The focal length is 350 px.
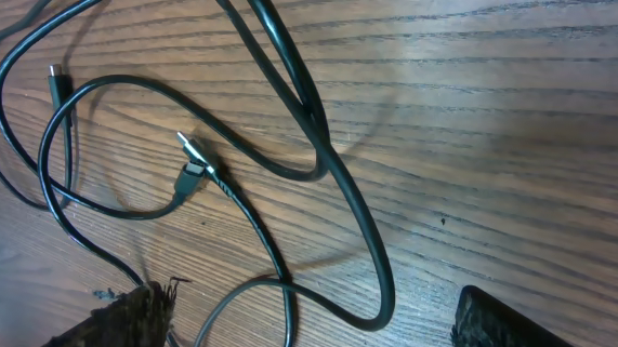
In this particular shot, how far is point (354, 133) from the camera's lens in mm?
154

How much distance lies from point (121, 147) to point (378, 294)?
0.182 meters

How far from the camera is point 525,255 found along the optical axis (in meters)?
0.136

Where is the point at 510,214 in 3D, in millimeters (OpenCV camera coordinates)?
(78, 16, 134)

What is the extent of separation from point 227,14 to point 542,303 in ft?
0.606

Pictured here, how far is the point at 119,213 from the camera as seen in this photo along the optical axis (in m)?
0.246

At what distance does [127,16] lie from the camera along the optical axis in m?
0.195

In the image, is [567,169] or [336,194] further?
[336,194]

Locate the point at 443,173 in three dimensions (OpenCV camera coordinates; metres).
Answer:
(0.055, 0.000, 0.141)

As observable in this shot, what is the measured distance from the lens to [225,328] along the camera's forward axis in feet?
0.767

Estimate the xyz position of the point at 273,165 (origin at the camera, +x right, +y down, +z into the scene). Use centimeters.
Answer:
(-1.8, -0.4, 17.6)

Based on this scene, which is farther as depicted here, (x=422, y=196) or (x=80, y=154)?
(x=80, y=154)

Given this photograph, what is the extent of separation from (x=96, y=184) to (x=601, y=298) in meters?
0.292

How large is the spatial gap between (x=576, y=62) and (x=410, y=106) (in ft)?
0.182

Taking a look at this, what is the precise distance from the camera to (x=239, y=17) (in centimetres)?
16.2

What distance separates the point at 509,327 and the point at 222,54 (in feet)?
0.527

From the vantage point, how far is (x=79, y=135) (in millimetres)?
246

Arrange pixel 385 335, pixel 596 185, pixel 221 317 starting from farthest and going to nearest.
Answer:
pixel 221 317 > pixel 385 335 > pixel 596 185

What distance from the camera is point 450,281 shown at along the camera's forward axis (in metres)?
0.153

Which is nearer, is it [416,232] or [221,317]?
[416,232]

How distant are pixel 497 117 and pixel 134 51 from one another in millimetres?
189

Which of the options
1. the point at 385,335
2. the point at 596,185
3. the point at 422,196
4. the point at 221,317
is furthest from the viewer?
the point at 221,317

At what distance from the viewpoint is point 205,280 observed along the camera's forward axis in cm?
22.9
